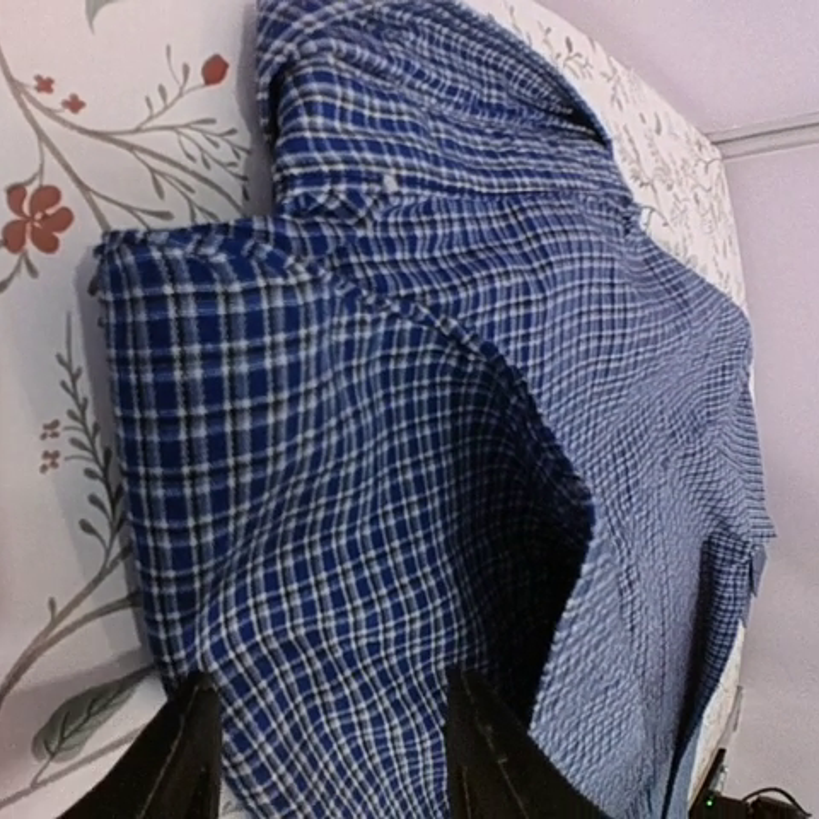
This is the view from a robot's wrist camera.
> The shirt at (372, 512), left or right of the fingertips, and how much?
right by 0.3 in
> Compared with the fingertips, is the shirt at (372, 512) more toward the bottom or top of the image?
top
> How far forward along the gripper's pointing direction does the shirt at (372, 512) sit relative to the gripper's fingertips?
around 1.5 in
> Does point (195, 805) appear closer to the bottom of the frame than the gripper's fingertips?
yes
